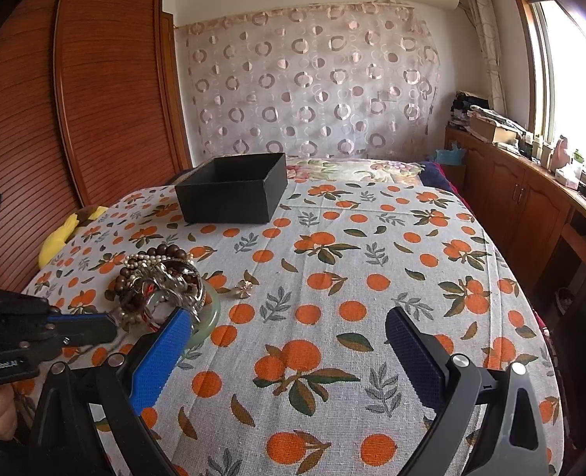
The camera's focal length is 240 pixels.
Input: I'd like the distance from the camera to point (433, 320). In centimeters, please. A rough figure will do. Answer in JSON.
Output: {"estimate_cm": 16}
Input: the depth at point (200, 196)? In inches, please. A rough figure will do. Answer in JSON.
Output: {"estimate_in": 11}
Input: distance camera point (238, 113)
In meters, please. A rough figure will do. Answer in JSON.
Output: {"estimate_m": 1.98}
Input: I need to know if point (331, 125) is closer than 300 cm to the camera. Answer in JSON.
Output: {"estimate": true}
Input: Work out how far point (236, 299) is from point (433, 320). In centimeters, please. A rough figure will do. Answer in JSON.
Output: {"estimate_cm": 16}
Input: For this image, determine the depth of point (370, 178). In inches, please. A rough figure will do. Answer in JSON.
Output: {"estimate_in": 44}
